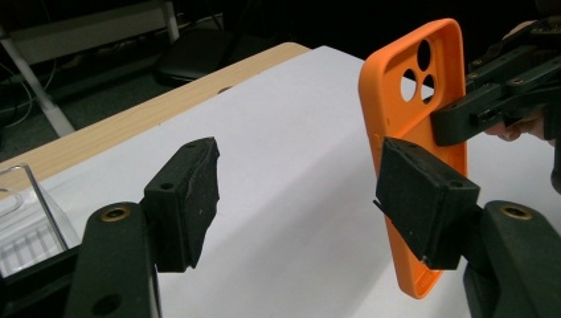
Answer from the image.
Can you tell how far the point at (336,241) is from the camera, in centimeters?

Around 29.7 centimeters

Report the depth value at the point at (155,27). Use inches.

Around 63.7 inches

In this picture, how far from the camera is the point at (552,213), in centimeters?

Around 32.9 centimeters

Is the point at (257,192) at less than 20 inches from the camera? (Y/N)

Y

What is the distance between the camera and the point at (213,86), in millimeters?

Around 530 millimeters

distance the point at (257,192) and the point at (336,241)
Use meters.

Around 0.105 meters

